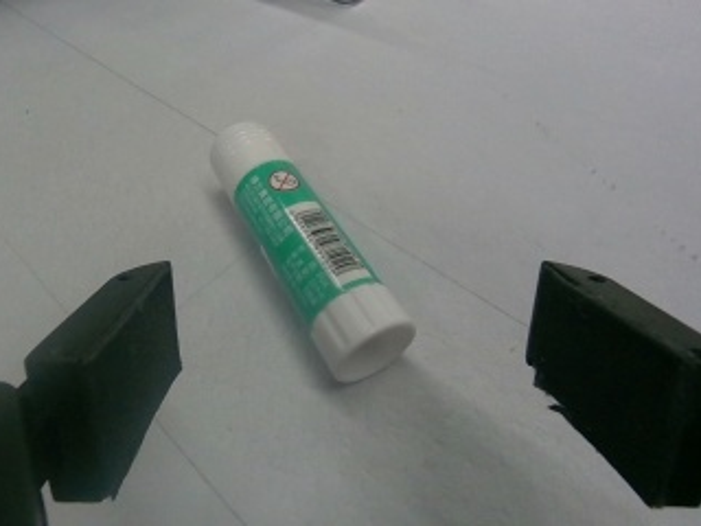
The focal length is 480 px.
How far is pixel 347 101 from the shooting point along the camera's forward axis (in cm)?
21.7

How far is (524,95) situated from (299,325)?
14.7 centimetres

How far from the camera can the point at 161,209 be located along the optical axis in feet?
0.59

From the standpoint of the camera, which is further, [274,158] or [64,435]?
[274,158]

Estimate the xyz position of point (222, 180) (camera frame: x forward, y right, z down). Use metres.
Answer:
(0.164, -0.045, -0.029)

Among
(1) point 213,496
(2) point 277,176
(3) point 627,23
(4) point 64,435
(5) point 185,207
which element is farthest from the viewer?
(3) point 627,23

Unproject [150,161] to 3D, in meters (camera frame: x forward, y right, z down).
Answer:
(0.196, -0.086, -0.043)

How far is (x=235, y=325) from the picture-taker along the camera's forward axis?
0.15 metres

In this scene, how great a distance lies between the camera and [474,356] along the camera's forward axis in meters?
0.14

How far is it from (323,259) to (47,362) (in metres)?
0.08

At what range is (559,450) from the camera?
127 millimetres

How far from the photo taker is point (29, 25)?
0.28m

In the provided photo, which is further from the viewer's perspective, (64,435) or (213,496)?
(213,496)

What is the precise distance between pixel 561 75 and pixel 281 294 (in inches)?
6.53

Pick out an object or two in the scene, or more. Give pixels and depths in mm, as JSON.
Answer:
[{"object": "glue stick", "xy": [314, 246], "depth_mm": 134}]

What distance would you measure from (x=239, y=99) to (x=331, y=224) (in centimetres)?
11.2

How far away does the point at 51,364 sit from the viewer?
0.06 meters

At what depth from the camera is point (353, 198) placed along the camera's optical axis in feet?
0.59
